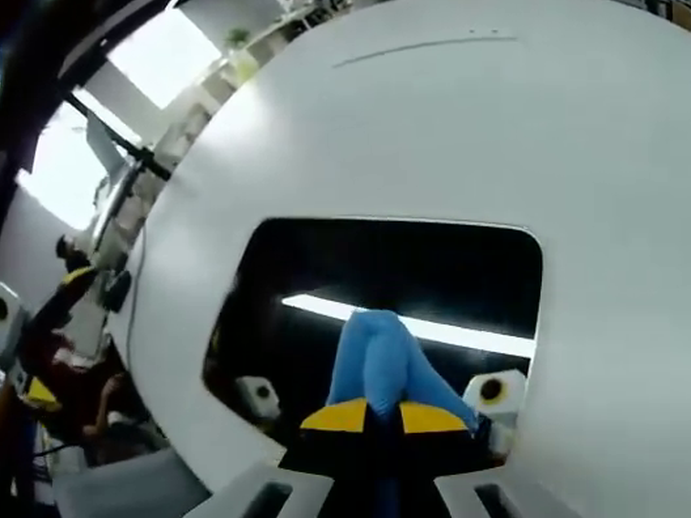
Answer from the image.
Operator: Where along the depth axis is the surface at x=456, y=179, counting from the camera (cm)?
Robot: 17.1
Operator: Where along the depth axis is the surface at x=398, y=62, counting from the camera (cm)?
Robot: 30.0
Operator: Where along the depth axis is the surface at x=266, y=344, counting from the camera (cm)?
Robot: 18.1
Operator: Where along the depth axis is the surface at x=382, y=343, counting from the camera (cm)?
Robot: 11.9
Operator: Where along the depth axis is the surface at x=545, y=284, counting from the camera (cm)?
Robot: 11.4
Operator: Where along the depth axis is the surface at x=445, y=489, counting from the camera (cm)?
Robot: 4.6
